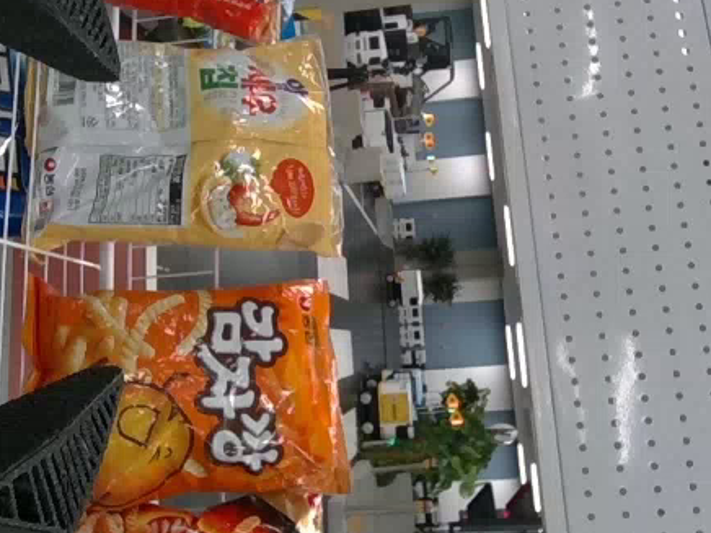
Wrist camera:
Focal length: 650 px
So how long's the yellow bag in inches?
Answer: 8.4 inches
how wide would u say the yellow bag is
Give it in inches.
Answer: 5.9 inches
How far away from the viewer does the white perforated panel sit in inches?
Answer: 19.6 inches
